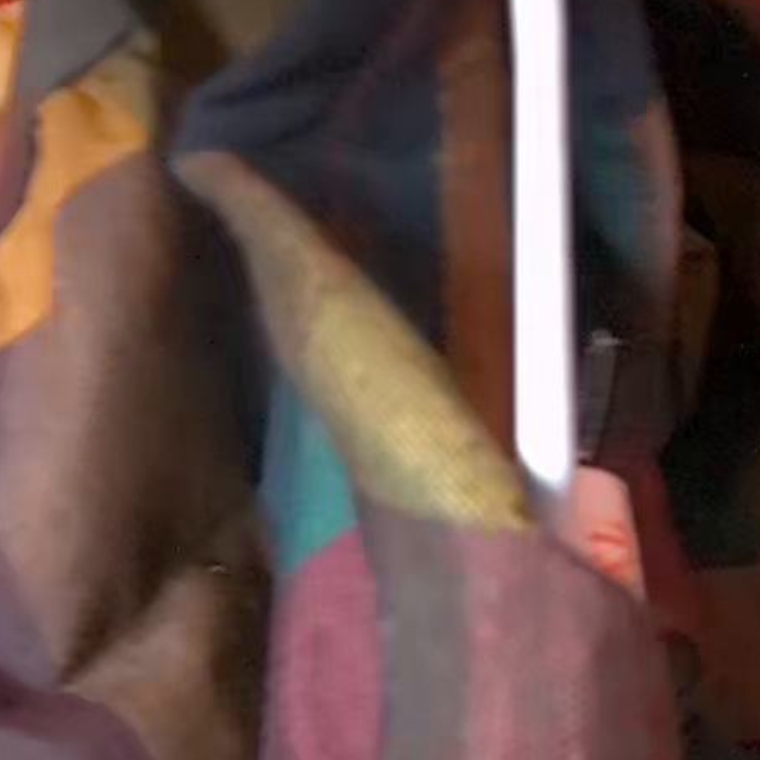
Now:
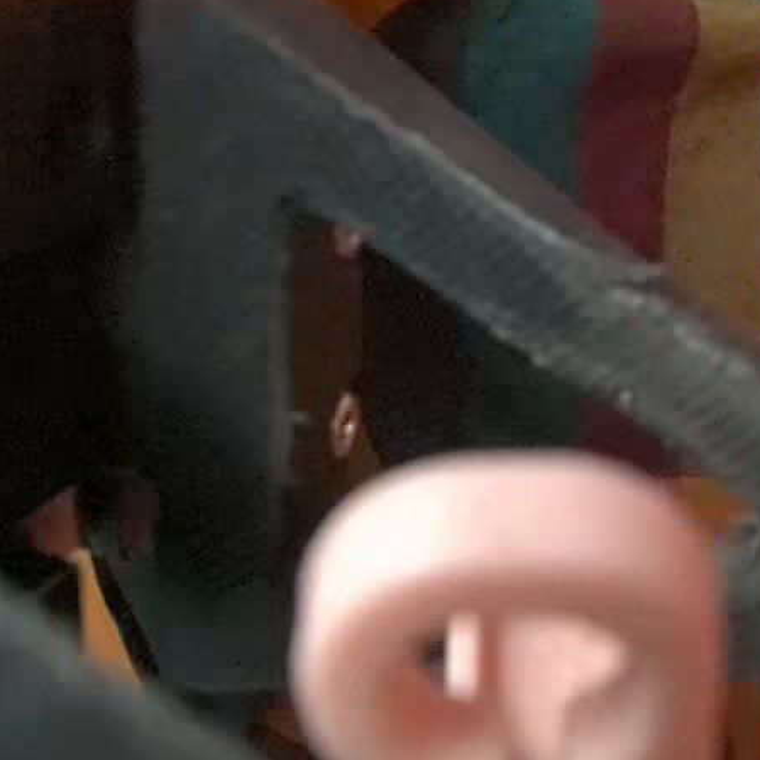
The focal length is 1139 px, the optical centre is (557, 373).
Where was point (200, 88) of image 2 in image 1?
moved
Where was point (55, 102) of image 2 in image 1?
moved
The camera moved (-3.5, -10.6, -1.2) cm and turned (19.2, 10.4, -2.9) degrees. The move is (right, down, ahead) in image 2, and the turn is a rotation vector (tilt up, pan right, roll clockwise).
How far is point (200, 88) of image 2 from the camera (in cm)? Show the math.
Match in image 1: it moved, so can't triangulate
Depth: about 10.2 cm
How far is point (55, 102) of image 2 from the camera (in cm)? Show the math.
Match in image 1: it moved, so can't triangulate
Depth: about 9.2 cm
